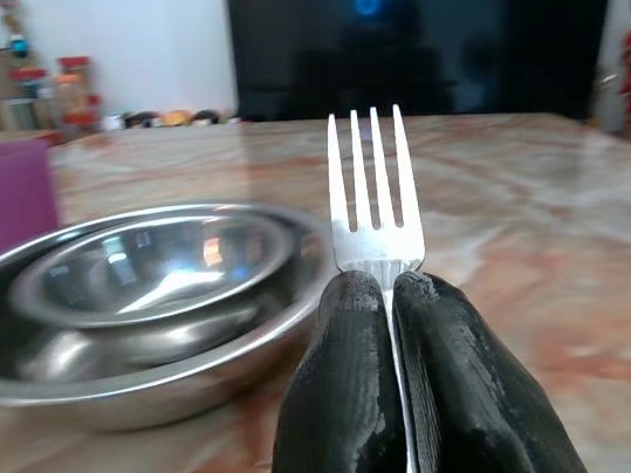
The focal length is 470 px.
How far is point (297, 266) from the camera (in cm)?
20.8
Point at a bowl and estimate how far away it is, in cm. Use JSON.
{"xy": [157, 289], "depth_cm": 23.9}
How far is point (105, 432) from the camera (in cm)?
17.8
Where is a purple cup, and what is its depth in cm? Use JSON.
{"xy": [8, 198], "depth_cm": 26.8}
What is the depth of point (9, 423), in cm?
18.7
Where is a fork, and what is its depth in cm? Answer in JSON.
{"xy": [386, 251], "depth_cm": 11.8}
